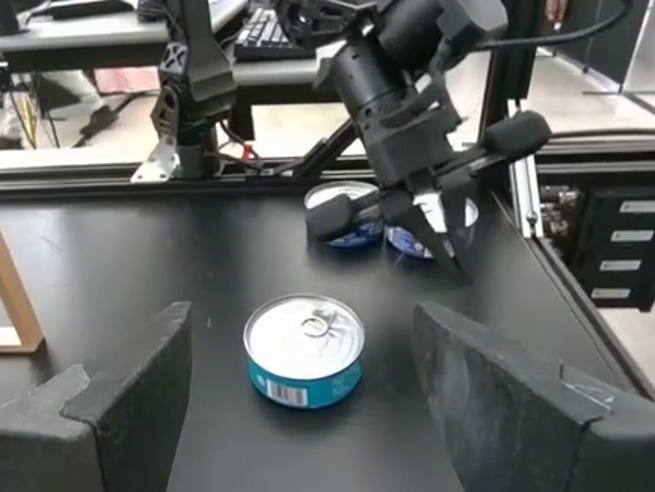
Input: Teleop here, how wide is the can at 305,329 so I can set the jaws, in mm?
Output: 79
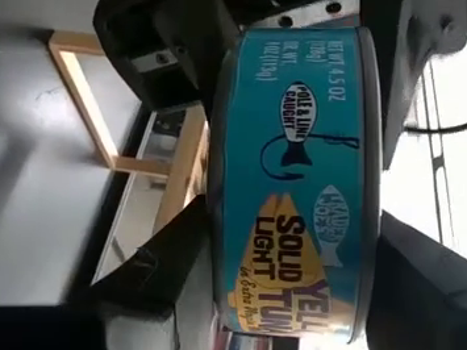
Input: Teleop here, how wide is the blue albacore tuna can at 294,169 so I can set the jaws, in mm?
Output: 34
